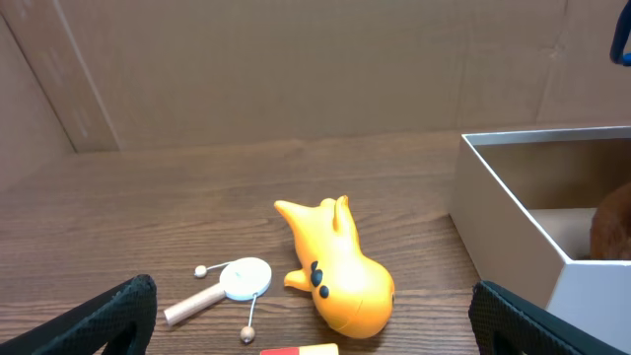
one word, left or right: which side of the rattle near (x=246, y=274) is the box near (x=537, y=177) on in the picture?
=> Right
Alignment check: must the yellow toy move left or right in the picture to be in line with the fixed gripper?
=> Left
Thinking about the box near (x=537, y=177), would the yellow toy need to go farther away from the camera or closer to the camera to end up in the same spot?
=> Farther
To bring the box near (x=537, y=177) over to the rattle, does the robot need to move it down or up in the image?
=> Down
